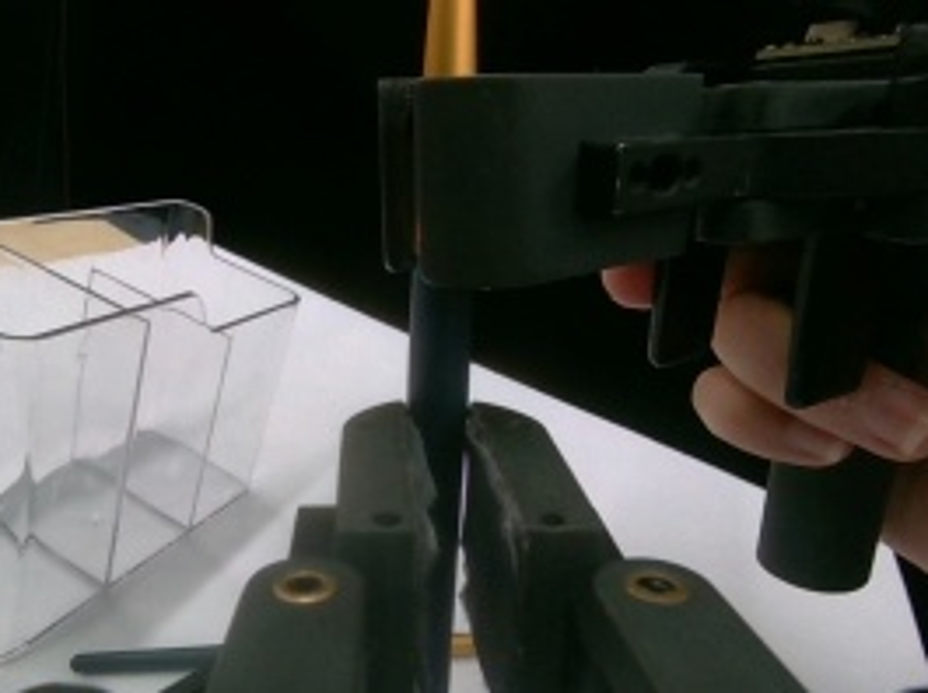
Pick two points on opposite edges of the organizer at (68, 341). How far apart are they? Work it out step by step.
Actual size ~ 12.1 cm
Edges: (62, 213), (88, 601)
Size in the image = sqrt((88 - 62)**2 + (601 - 213)**2) = 389 px
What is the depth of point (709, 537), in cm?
38.0
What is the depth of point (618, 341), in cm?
87.7
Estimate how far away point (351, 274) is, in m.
1.074
